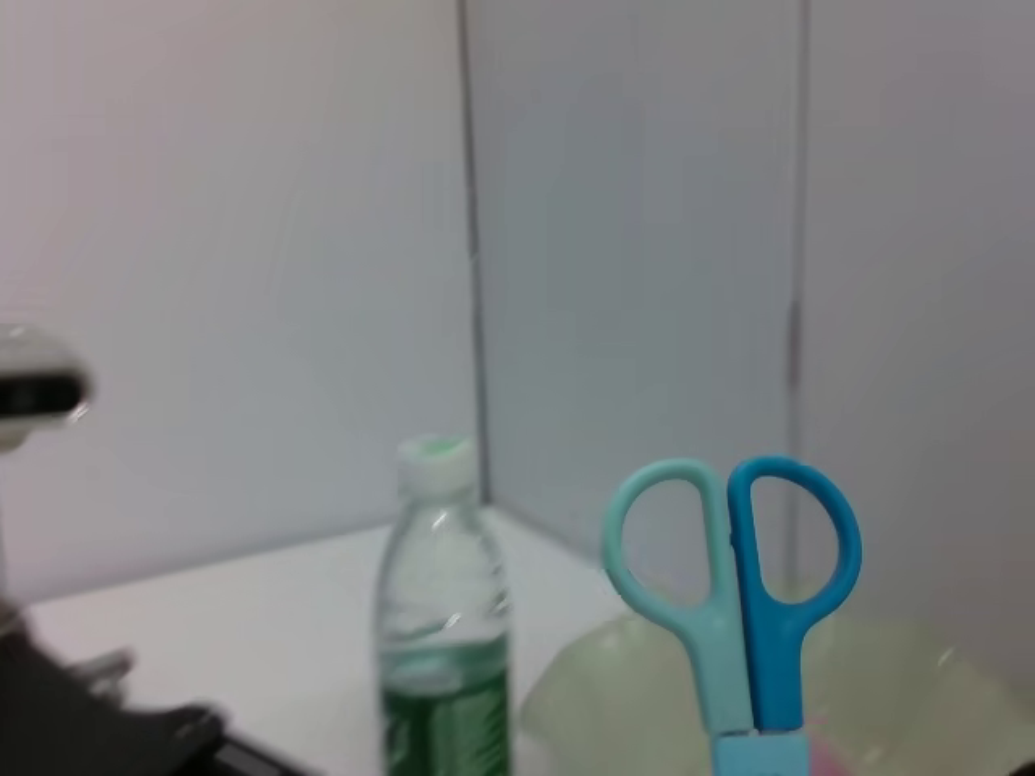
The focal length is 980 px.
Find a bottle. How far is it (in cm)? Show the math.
Pixel: (443, 602)
Edge pixels: (375, 607), (508, 607)
Size in pixels = 508 - 375 = 133 px
True size: about 5.7 cm
Distance = focal length * true size / size in pixels = 980 * 5.7 / 133 = 42.0 cm
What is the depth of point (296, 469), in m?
0.856
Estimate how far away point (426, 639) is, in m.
0.407
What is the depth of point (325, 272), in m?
0.838
